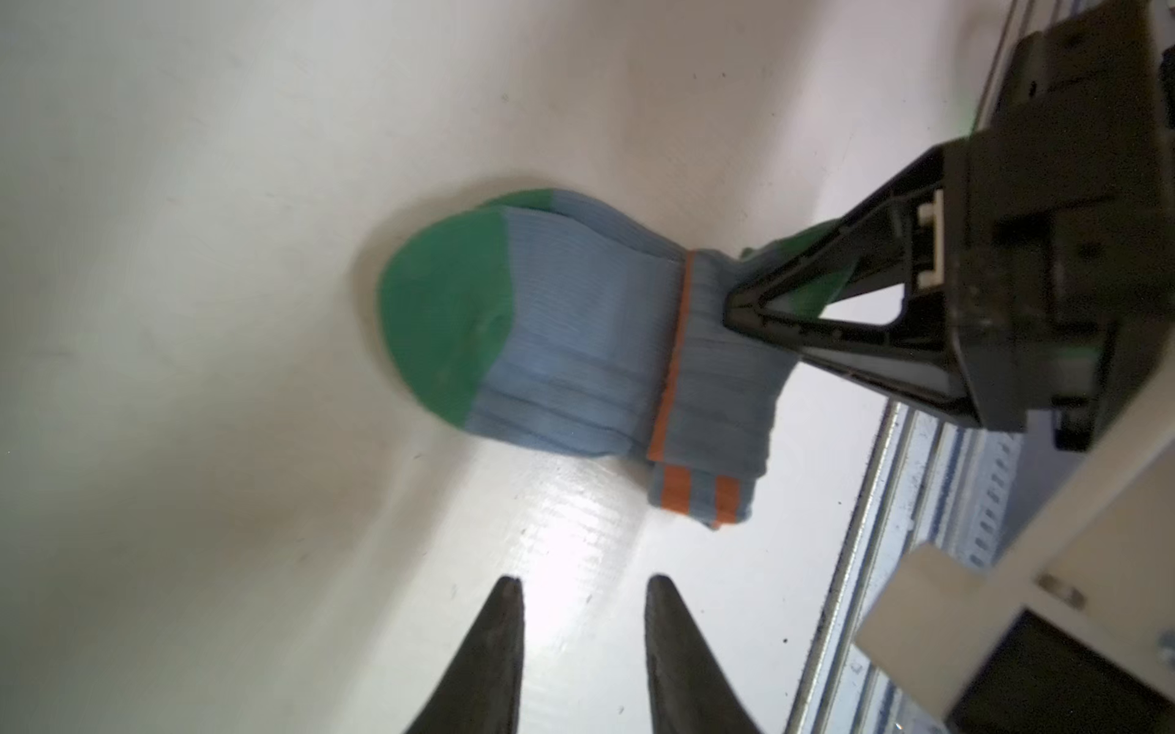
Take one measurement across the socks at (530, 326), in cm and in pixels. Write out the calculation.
Physical size ≈ 14.9 cm
Opposite edges: (378, 296), (787, 379)
Size in pixels = √((787 − 378)² + (379 − 296)²) = 417 px
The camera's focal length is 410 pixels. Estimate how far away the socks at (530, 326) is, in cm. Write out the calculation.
Distance = focal length × physical size / size in pixels = 410 × 14.9 / 417 = 14.6 cm
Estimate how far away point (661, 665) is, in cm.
7.1
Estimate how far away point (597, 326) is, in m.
0.16
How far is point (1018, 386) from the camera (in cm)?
9.9
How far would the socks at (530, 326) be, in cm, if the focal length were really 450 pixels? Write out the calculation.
Distance = focal length × physical size / size in pixels = 450 × 14.9 / 417 = 16.1 cm
